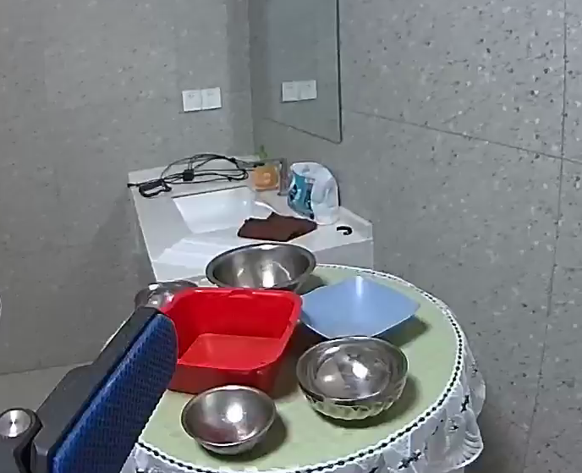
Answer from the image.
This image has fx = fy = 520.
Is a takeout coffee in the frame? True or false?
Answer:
False
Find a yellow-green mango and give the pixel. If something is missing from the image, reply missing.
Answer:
missing
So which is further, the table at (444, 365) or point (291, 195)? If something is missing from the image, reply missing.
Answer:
Point (291, 195)
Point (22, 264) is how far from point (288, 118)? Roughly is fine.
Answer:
4 feet
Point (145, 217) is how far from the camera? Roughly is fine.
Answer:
6 feet
